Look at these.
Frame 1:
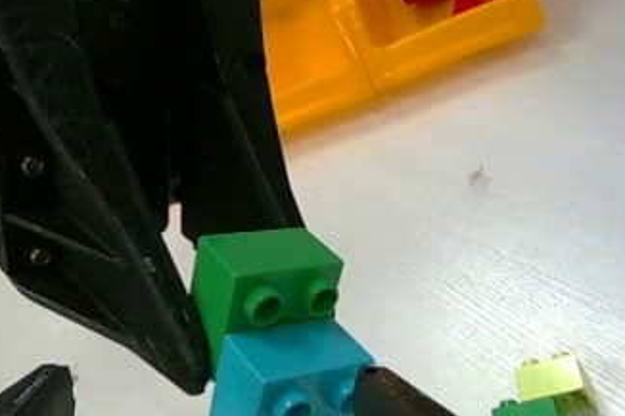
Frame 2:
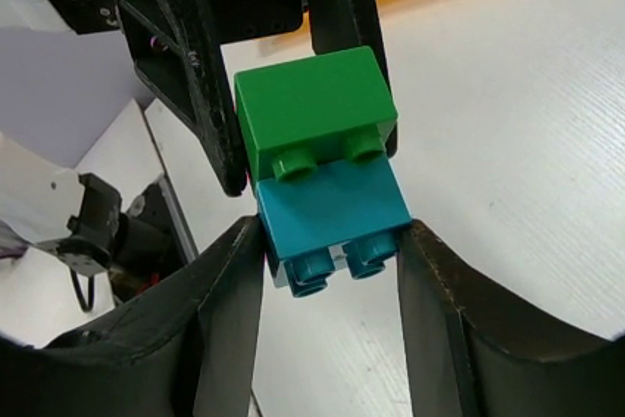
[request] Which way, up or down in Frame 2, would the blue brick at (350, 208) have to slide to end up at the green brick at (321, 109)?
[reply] Up.
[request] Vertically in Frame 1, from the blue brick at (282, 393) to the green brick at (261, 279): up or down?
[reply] Up.
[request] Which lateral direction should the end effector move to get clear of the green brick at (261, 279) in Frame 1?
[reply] Left.
